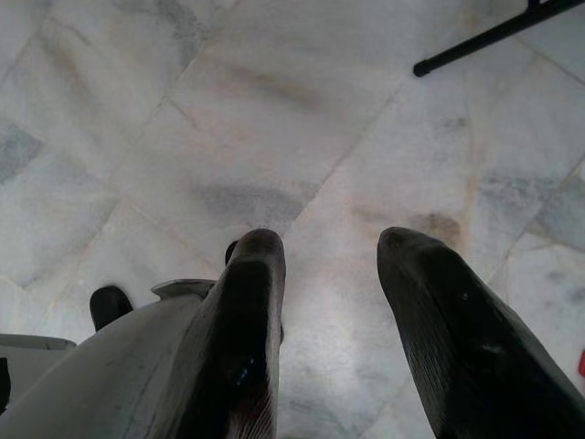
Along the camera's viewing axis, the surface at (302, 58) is 65.0 cm out.
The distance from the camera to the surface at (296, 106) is 65.0 cm.
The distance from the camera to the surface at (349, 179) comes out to 64.6 cm.
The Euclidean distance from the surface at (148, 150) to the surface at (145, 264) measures 20.6 cm.
